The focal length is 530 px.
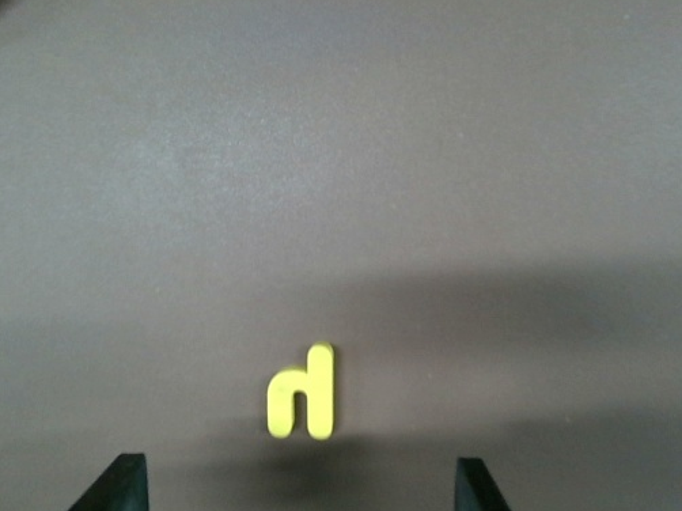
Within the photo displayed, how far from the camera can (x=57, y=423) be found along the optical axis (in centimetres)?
20.0

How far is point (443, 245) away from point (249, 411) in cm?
9.4

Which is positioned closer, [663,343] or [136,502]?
[136,502]

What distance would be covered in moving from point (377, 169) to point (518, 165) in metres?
0.049

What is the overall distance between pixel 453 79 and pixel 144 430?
0.561 ft

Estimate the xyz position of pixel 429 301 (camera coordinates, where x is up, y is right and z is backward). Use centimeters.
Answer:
(-1.6, 3.2, -18.7)

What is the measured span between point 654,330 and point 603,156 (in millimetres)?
63

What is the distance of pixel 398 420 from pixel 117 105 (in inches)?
6.06

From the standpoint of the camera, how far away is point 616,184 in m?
0.179

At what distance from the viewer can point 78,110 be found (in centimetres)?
19.4

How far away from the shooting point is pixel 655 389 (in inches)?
7.14

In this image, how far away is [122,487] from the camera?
0.429ft

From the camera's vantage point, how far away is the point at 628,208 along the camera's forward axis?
0.179 meters

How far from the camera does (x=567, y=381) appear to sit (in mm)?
184

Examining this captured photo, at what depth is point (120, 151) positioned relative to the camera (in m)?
0.193

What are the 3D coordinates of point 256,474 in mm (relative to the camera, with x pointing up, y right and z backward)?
(-83, -32, -195)

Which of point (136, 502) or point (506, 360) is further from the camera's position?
point (506, 360)

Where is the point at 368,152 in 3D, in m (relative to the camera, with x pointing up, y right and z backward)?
(0.036, 0.010, -0.186)

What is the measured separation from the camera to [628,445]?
18.3 cm

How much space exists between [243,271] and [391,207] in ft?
0.191
